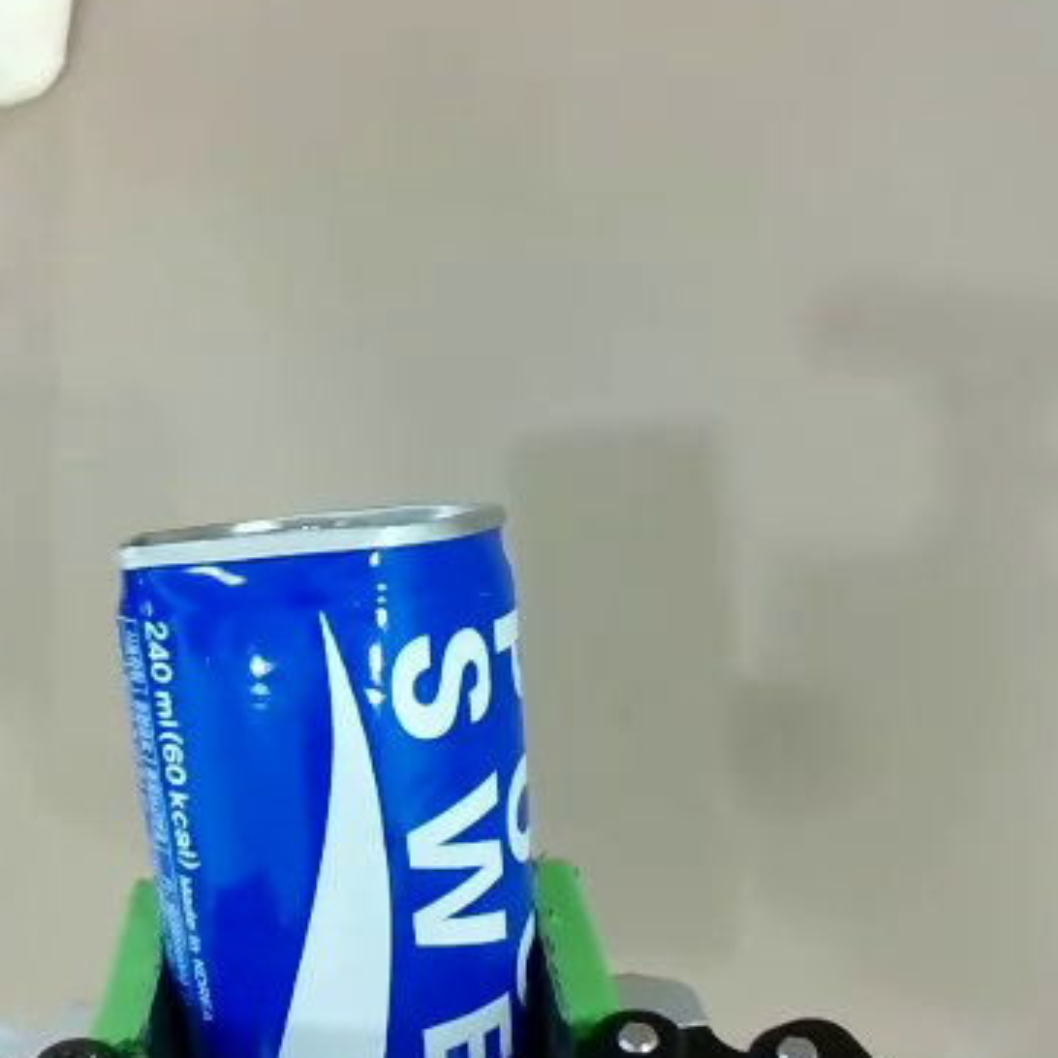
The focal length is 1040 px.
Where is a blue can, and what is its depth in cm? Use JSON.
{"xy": [324, 672], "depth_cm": 11.1}
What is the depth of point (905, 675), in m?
0.23
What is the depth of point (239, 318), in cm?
28.5
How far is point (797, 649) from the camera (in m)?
0.24
